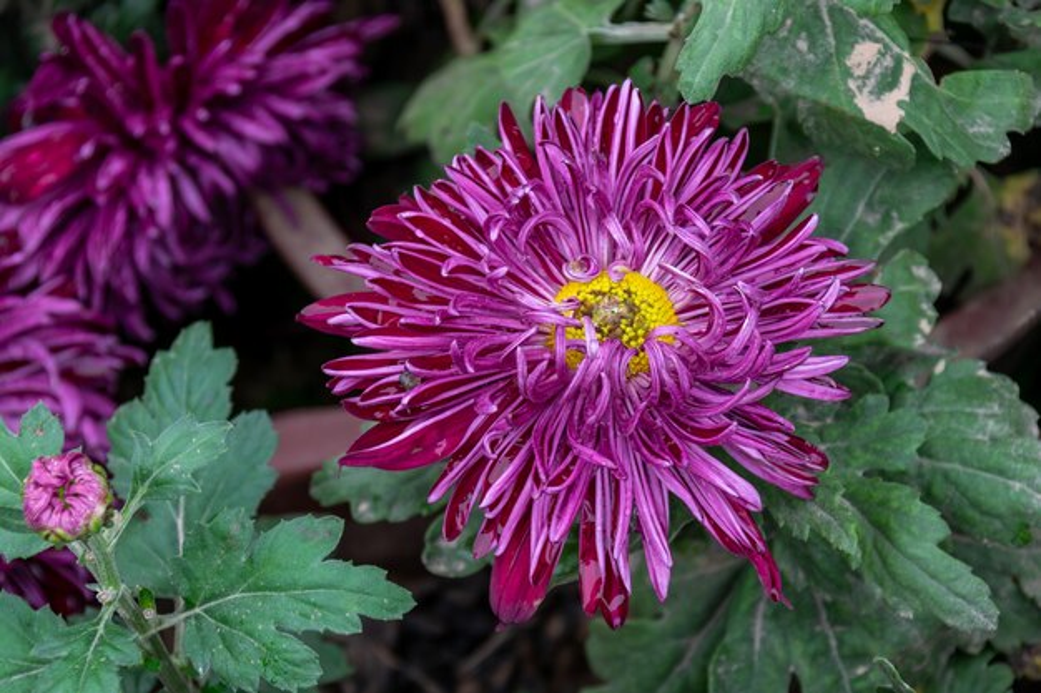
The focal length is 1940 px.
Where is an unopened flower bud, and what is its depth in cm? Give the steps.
Position in the image: (65, 497)
Endpoints: (42, 535), (88, 457)
Size in the image = √((88 − 42)² + (535 − 457)²) = 91 px
Physical size ≈ 1.5 cm
Depth = focal length × physical size / size in the image = 1940 × 1.5 / 91 = 32.0 cm
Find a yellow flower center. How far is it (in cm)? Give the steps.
Position in the image: (619, 314)
Endpoints: (556, 299), (679, 319)
Size in the image = √((679 − 556)² + (319 − 299)²) = 125 px
Physical size ≈ 2.2 cm
Depth = focal length × physical size / size in the image = 1940 × 2.2 / 125 = 34.1 cm
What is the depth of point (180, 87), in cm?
47.8
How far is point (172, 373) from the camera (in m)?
0.403
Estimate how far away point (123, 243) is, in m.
0.486
